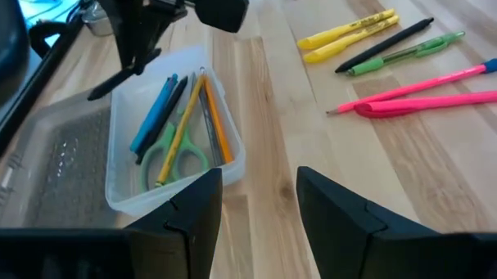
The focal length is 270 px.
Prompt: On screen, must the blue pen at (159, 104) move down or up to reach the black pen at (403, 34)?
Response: up

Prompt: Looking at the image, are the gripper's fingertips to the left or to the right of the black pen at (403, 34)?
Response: left

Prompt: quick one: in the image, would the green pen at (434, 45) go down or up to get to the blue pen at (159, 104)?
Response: down

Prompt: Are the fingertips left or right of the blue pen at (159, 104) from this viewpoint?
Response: right

